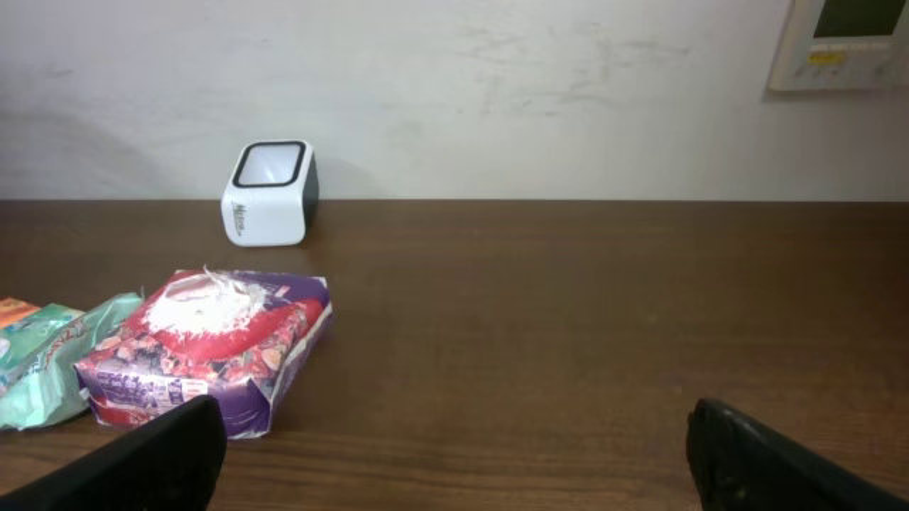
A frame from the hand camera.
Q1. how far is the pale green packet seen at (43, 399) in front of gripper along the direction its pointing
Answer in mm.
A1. Around 146 millimetres.

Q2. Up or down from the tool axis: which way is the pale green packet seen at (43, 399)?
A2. Down.

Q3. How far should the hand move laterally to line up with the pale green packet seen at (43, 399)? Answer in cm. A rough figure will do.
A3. 25 centimetres left.

